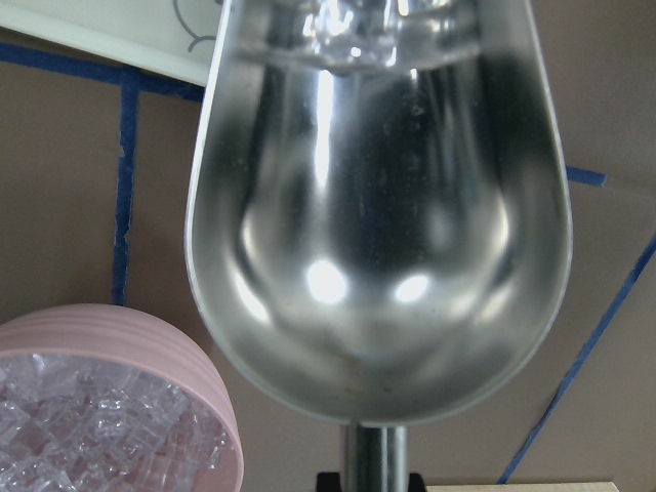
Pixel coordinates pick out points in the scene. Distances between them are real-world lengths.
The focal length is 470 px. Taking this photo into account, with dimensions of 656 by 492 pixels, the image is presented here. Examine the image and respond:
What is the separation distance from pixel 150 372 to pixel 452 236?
0.186m

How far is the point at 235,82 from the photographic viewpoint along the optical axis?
5.83 inches

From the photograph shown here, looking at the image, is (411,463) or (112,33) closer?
(112,33)

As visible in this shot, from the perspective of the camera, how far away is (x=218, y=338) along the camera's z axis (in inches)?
5.06

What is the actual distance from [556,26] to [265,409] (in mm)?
357

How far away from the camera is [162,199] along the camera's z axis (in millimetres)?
307

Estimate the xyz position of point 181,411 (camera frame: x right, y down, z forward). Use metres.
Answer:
(-0.100, 0.114, 0.323)

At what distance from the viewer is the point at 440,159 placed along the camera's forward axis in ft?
0.487

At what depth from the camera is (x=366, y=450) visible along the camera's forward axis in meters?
0.118

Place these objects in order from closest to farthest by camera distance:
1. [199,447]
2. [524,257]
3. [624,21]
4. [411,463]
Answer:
1. [524,257]
2. [624,21]
3. [199,447]
4. [411,463]

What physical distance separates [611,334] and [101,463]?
42.6 cm

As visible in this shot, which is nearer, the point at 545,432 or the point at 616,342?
the point at 616,342

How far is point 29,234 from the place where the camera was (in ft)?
1.008

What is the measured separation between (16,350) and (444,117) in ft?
0.768

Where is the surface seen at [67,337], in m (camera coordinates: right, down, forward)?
(-0.138, 0.049, 0.250)

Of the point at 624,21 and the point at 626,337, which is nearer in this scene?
the point at 624,21

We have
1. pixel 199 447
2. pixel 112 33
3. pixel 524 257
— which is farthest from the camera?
pixel 199 447

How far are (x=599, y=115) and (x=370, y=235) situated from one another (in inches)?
10.12

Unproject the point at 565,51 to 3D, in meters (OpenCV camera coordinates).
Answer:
(0.146, -0.119, 0.293)

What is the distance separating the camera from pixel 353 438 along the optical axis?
11.9 cm

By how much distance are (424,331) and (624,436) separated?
49.4 centimetres

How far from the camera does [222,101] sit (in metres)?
0.146

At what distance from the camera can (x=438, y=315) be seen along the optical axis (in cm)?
13.3
